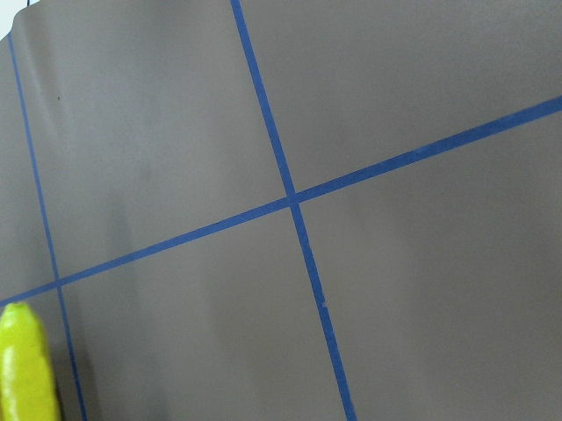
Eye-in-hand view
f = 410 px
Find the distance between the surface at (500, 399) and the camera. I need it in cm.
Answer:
30.9
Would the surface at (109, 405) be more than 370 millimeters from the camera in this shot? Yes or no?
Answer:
yes
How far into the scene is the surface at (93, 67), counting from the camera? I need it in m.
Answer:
0.534
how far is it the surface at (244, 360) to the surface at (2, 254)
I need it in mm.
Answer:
484
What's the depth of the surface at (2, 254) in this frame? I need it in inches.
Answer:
25.9
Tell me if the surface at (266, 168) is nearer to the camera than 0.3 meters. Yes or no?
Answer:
no
